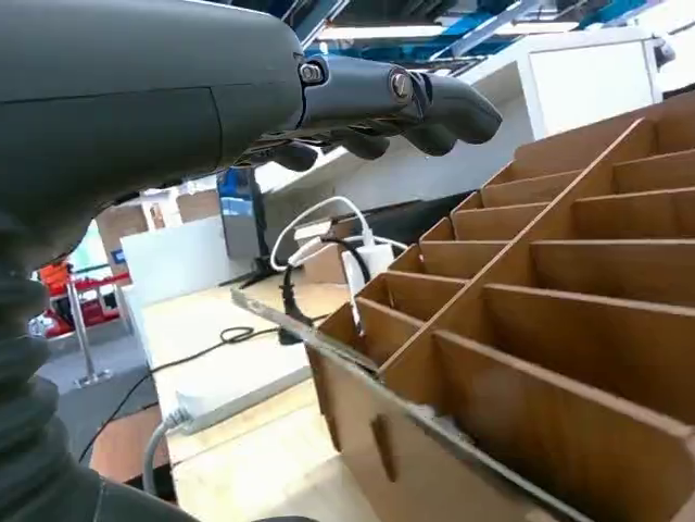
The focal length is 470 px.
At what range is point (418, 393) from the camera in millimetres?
153

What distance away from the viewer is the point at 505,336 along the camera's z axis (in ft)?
0.493

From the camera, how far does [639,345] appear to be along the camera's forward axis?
0.102 m

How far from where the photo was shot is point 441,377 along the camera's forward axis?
154 mm

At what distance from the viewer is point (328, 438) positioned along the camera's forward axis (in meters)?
0.274

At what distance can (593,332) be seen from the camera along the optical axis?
0.114 metres
